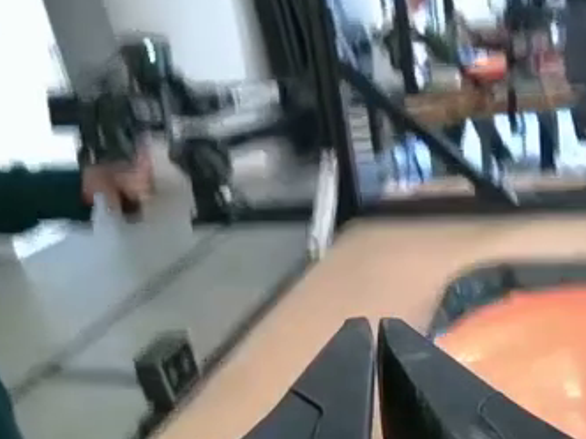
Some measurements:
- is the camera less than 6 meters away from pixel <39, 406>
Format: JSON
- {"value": true}
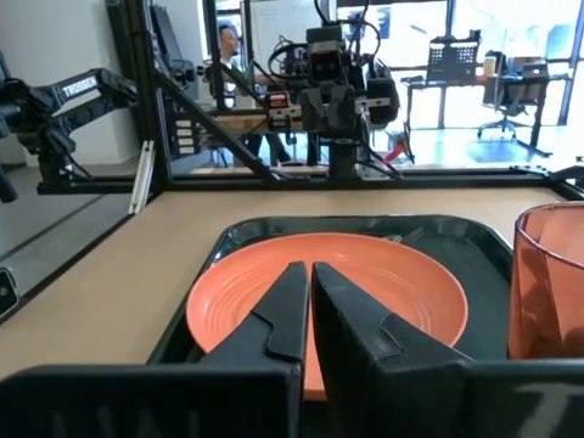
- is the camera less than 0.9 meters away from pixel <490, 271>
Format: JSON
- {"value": true}
